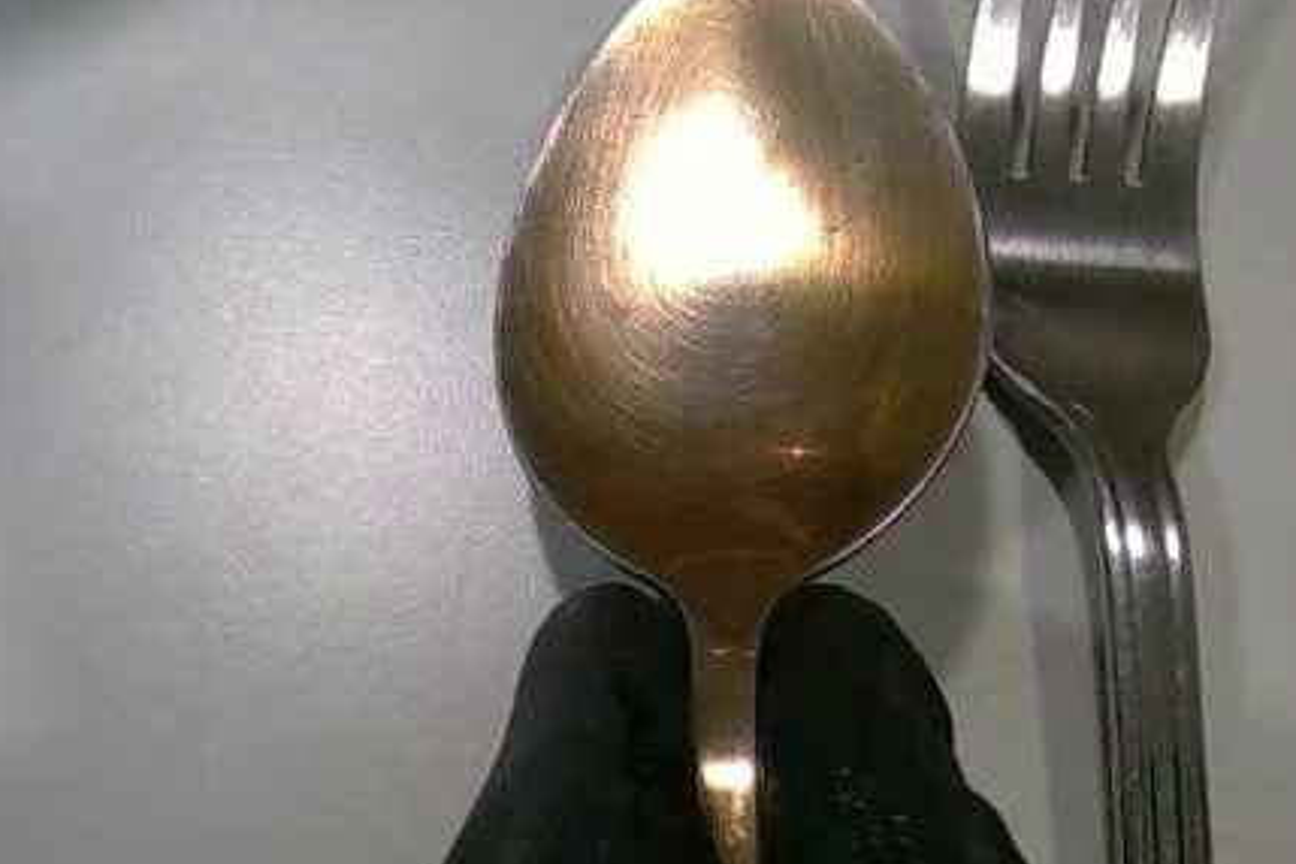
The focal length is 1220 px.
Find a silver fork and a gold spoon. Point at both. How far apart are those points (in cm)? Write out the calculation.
Silver fork: pixel (1125, 376), depth ≈ 11.5 cm
Gold spoon: pixel (738, 282), depth ≈ 10.3 cm
Gap across the image ≈ 3.8 cm
Depth gap = 11.5 - 10.3 = 1.2 cm
Distance = sqrt(gap across the image^2 + depth gap^2) = sqrt(3.8^2 + 1.2^2) = 4.0 cm
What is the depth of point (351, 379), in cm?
11.9
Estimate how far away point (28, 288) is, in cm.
12.1
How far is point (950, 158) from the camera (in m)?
0.107
